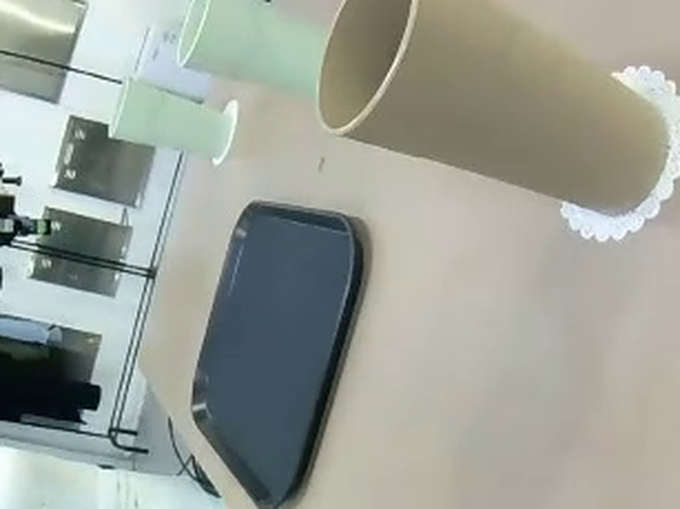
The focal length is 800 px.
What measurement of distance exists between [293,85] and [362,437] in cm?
33.8

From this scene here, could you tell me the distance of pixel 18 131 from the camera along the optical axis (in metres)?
4.101

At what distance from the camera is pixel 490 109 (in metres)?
0.327

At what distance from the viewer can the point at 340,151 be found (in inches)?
29.38

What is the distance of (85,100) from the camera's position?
4237mm

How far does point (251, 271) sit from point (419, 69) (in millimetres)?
577

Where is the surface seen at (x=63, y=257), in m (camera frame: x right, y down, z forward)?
(-1.510, -0.005, 4.231)

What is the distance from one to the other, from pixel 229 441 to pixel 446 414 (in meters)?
0.371

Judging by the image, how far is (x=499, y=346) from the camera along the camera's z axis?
1.522 feet

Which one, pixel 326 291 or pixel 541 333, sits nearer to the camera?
pixel 541 333

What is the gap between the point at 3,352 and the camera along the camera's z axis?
4.011 meters

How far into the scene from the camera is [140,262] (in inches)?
173.02

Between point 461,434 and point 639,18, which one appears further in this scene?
point 461,434

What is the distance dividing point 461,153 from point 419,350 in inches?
8.70

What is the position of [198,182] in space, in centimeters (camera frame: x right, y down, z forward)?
(-21.1, -11.1, 119.6)

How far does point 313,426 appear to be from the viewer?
24.96 inches

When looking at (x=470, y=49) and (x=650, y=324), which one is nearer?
(x=470, y=49)

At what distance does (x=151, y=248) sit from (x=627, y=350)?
421.5 centimetres

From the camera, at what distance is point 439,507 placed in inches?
18.49

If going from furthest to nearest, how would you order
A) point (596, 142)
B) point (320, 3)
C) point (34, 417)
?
point (34, 417) > point (320, 3) > point (596, 142)

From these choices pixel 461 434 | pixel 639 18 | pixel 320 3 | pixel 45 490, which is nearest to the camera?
pixel 639 18

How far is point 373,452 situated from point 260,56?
0.360m

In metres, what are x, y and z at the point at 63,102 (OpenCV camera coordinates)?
(-1.491, -0.864, 4.189)
